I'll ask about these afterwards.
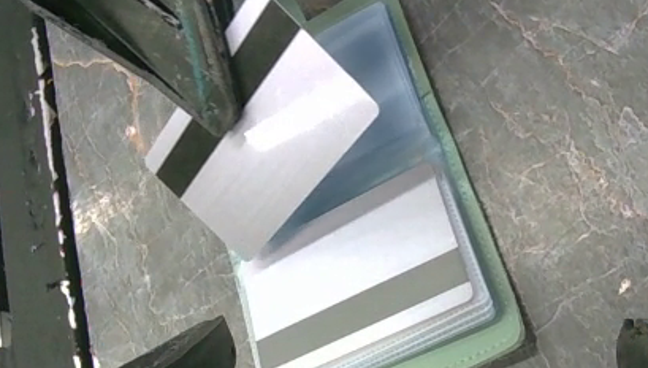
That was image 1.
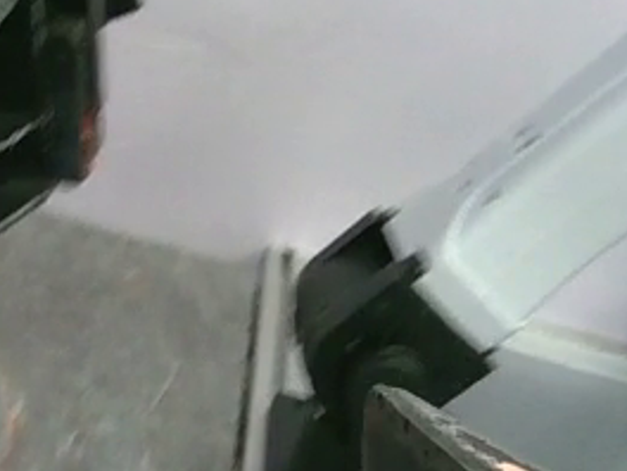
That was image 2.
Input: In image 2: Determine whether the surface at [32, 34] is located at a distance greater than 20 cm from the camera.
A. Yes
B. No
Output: A.
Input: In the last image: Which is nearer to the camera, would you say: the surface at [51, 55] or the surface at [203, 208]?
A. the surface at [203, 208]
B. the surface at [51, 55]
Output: B.
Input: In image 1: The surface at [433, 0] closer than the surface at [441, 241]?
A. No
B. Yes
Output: A.
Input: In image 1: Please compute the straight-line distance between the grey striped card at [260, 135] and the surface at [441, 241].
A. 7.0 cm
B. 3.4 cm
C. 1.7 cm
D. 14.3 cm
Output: A.
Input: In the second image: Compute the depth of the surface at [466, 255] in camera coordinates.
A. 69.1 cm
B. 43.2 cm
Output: B.
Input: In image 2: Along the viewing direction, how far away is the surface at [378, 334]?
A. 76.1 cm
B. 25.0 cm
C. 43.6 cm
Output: C.
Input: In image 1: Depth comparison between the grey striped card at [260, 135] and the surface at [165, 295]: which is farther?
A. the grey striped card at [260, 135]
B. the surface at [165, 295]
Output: B.
